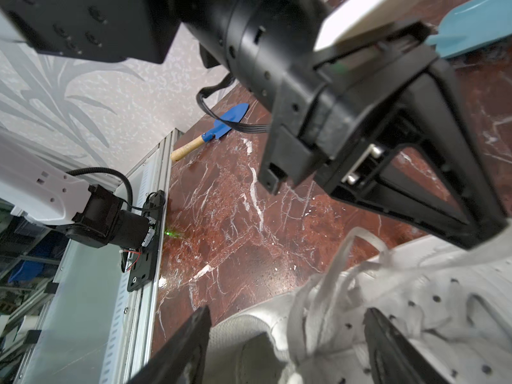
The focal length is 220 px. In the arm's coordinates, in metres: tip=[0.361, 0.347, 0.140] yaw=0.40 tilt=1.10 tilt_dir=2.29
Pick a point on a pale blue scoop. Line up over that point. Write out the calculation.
Pale blue scoop: at (480, 21)
Where the gripper would land: (307, 319)
Offset right in the picture: about 0.178 m
Offset up in the picture: about 0.252 m
Picture right, in the arm's axes = (cos(yaw), sin(yaw)) = (cos(0.40), sin(0.40)) = (0.921, 0.389)
Picture up, in the arm's axes = (-sin(yaw), cos(yaw)) = (-0.389, 0.921)
Move = offset right * picture right + offset up * picture up = 0.178 * (0.921, 0.389) + 0.252 * (-0.389, 0.921) = (0.066, 0.301) m
Target = tip + move = (0.361, 0.347) + (0.066, 0.301) = (0.427, 0.648) m
Length of the move = sqrt(0.066^2 + 0.301^2) = 0.308 m
Lined up before the move (within 0.02 m)? 0.308 >= 0.02, so no
